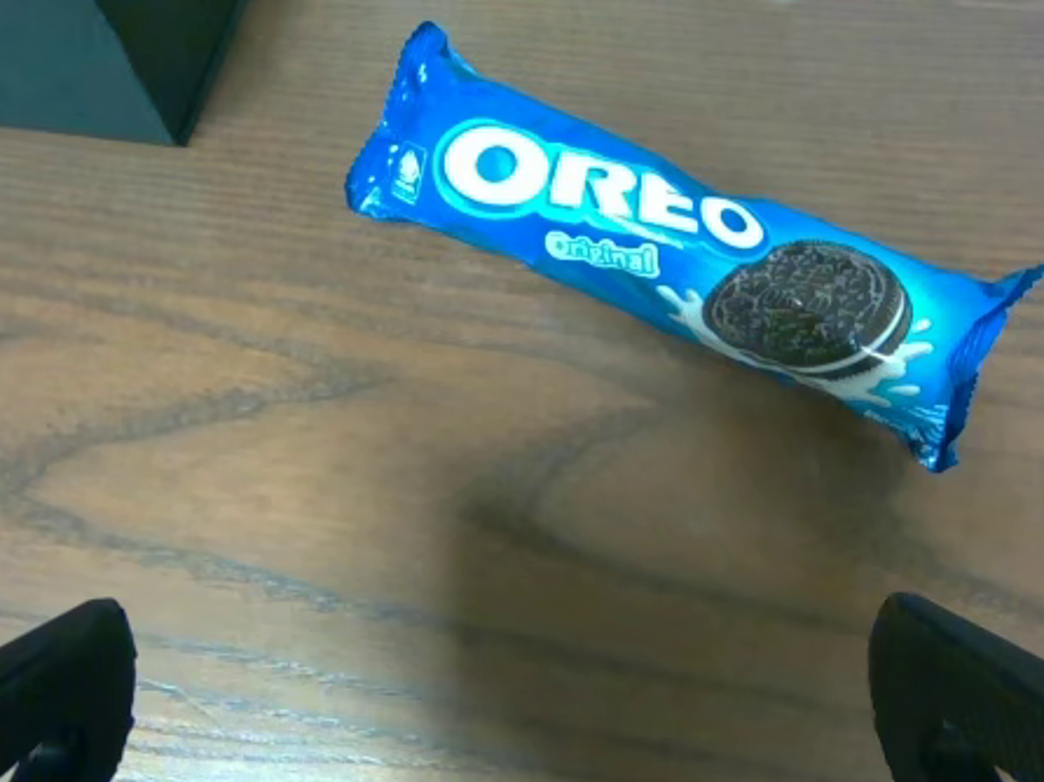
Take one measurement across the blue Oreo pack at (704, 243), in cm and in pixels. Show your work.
Real size ≈ 17.1 cm
Opposite edges: (385, 105), (982, 364)
Size in the image = √((982 − 385)² + (364 − 105)²) = 651 px
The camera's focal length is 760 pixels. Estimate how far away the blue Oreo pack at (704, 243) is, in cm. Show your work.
Distance from the camera = focal length × real size ÷ size in the image = 760 × 17.1 ÷ 651 = 20.0 cm
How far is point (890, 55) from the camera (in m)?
0.27
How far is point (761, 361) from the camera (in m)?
0.20
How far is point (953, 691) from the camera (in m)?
0.07
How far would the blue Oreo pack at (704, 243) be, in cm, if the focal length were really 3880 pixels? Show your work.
Distance from the camera = focal length × real size ÷ size in the image = 3880 × 17.1 ÷ 651 = 101.9 cm
